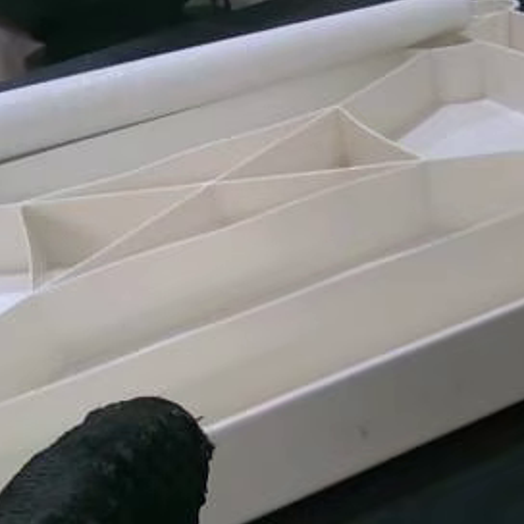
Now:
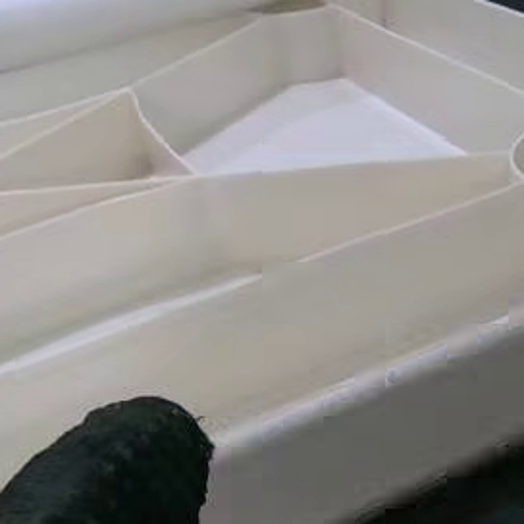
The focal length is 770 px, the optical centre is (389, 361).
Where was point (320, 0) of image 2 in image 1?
[466, 37]
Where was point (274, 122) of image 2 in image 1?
[443, 132]
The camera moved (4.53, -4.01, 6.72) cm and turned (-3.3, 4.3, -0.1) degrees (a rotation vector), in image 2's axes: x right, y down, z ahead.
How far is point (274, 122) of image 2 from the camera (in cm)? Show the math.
In image 1: (443, 132)
Lens distortion: small
Without the rotation = (443, 132) rotated by (3.3, -4.3, 0.1) degrees = (386, 84)
Parallax in x = 386 - 274 = 112 px
Pixels from centre = 386 - 389 = -3 px
Depth = (focal length * move right - pixels from centre * move ahead) / parallax = (770 * 4.53 - (-3) * 6.72) / 112 = (3488.1 - (-20.16)) / 112 = 3508.26 / 112 = 31.3 cm
